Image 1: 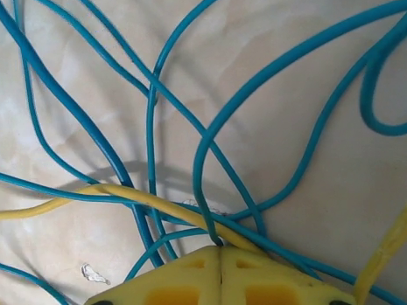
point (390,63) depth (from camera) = 0.068 m
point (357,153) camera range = 0.075 m
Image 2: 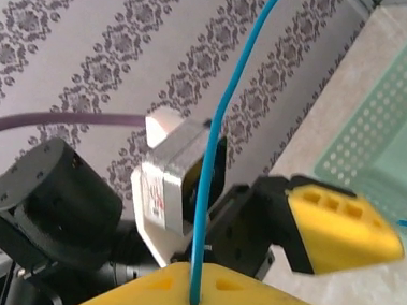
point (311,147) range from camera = 0.721 m
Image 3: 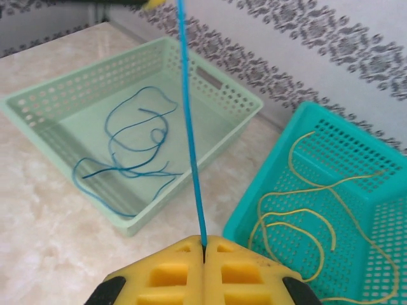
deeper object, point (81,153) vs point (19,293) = point (81,153)
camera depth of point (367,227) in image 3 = 0.452 m
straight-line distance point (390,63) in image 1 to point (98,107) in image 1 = 0.080 m
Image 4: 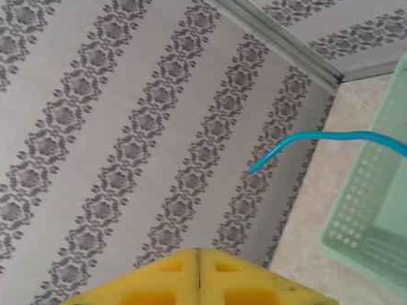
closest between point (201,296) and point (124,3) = point (201,296)
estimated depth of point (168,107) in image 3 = 0.511 m
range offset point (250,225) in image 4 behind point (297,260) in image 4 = 0.108 m
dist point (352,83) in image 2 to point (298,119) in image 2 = 0.151 m
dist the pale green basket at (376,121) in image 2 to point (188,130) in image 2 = 0.441 m
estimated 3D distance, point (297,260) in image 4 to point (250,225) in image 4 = 0.136 m
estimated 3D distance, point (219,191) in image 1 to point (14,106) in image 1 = 0.082 m
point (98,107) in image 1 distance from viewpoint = 0.106 m
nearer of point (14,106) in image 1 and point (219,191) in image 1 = point (219,191) in image 1
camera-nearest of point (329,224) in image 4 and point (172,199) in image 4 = point (329,224) in image 4
